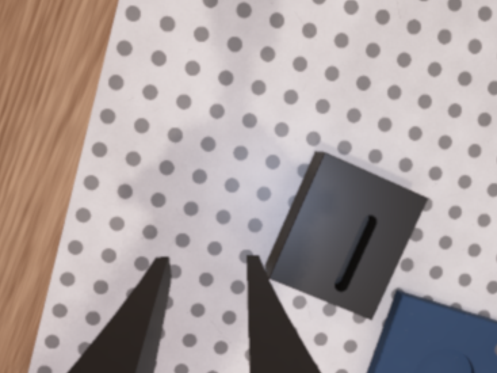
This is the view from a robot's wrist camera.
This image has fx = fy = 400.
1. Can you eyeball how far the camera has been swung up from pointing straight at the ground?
7 deg
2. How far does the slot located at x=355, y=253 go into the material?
1.2 cm
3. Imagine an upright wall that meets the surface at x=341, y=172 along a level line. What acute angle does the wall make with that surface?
90 deg
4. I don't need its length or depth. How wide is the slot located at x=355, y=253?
0.7 cm
